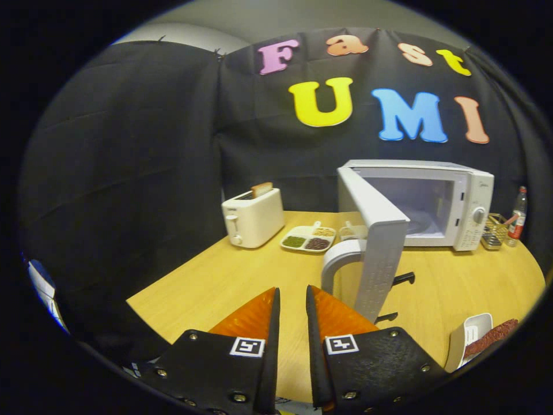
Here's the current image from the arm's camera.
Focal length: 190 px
Calculate the distance from the white toaster at pixel (x=253, y=218) to the white divided tray at pixel (x=309, y=237). Answer in m. Tell me briefly.
Roughly 0.185 meters.

Which of these two is further from the camera: the white divided tray at pixel (x=309, y=237), the wooden table at pixel (x=218, y=282)? Answer in a sentence.
I think the white divided tray.

How far does the camera sit from the white toaster at pixel (x=253, y=218)? Answer in m. Tell me briefly.
Approximately 0.524 meters.

How far away from the viewer does the point at (x=262, y=163) sit? Answer in m. Tell me briefly.
Maybe 0.926 meters.

Range to the point at (x=389, y=116)? Answer in m. Tell me briefly.
0.634 meters from the camera.

Estimate how far from the lens the point at (x=180, y=292) is. Answer in m. Answer in a sentence.
The camera is 0.377 meters from the point at (x=180, y=292).

